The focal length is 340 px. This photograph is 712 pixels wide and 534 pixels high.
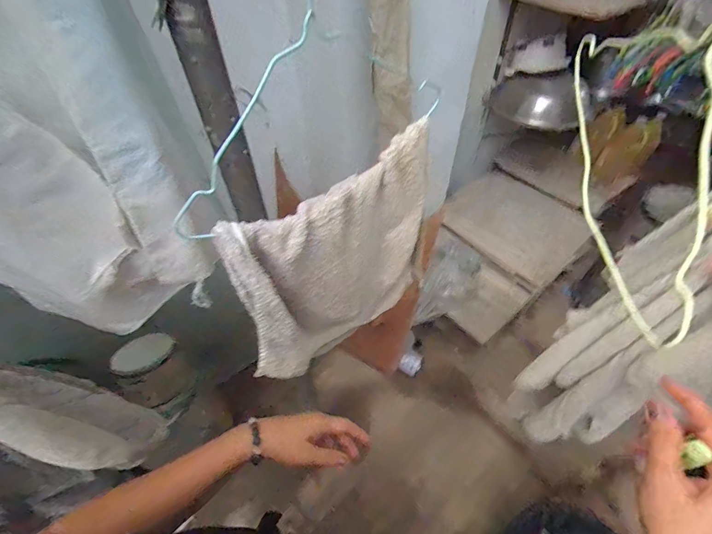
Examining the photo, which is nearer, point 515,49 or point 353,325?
point 353,325

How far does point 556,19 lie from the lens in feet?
4.483

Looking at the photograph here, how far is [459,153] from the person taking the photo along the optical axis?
193.5 cm

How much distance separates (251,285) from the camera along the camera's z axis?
0.405 meters

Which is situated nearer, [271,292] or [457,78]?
[271,292]

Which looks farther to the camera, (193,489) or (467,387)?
(467,387)

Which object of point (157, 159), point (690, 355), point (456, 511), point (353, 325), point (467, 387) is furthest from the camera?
point (467, 387)

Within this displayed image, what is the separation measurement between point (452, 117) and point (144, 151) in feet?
4.248

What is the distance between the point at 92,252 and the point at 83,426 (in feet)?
0.738

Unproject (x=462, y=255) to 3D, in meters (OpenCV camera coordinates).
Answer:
(0.479, -0.051, 1.555)

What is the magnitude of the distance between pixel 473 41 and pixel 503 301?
989mm

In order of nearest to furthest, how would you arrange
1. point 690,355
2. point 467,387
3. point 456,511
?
point 690,355 → point 456,511 → point 467,387

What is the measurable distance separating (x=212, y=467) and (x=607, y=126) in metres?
2.279

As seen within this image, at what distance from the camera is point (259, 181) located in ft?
1.715

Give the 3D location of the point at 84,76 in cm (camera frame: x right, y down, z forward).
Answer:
(-23.4, -16.4, 29.7)

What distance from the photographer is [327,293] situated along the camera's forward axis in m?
0.536

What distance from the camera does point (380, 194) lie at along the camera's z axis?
18.59 inches

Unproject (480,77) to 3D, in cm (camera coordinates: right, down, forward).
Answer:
(58.7, -89.6, 162.6)

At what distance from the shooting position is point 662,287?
43.7 centimetres

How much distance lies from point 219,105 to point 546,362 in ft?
2.276

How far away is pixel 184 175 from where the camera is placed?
1.246 ft

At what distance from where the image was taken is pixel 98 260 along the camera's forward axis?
38.4 centimetres

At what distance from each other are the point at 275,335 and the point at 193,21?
1.224ft
